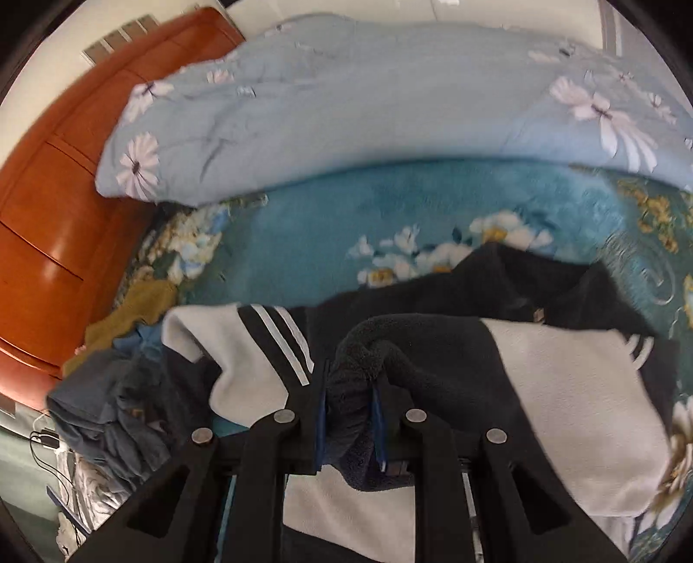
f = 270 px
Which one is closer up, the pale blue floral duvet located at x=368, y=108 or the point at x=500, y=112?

point at x=500, y=112

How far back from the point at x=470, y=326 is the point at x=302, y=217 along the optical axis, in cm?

21.6

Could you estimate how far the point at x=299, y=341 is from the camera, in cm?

24.4

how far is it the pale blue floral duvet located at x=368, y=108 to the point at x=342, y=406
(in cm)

43.7

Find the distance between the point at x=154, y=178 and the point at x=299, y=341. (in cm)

54.2

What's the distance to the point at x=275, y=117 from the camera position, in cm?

44.1

